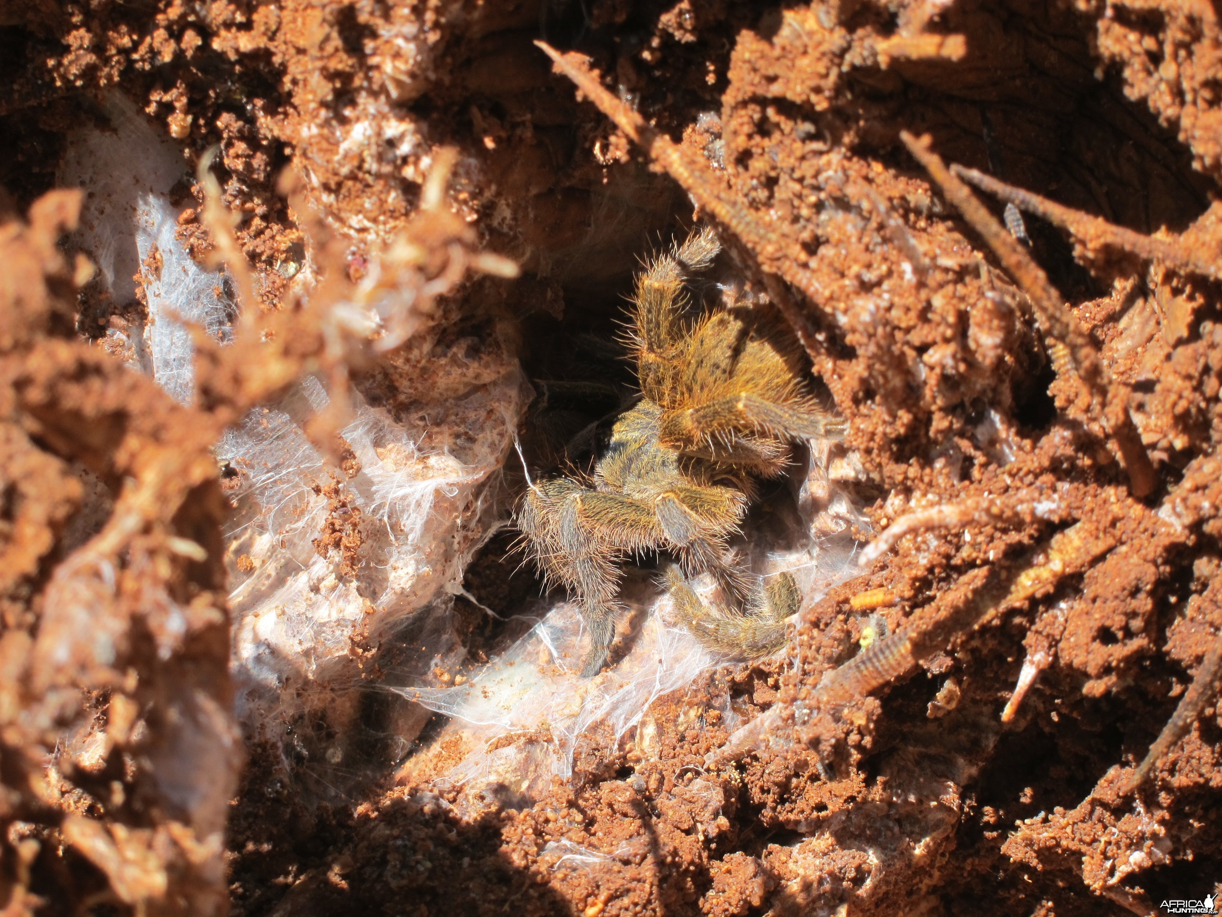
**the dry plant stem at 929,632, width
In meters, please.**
0.006 m

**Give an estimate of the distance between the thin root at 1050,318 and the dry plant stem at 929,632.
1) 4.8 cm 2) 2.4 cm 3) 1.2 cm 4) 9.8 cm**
1)

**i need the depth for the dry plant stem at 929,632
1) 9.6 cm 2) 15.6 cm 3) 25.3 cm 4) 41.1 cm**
2)

